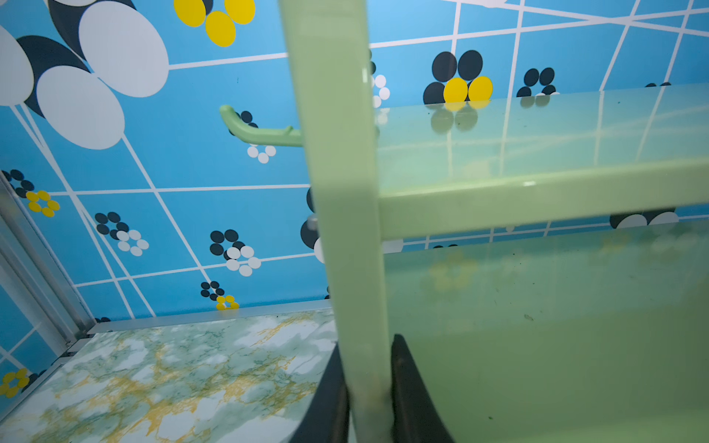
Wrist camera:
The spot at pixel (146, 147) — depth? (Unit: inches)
approx. 13.0 in
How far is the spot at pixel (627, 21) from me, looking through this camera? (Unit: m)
approx. 0.313 m
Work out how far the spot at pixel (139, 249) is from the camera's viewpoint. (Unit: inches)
approx. 15.1 in
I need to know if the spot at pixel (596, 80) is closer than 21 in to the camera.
yes
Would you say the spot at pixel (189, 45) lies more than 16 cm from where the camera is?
yes
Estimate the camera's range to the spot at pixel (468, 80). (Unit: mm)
approx. 329 mm
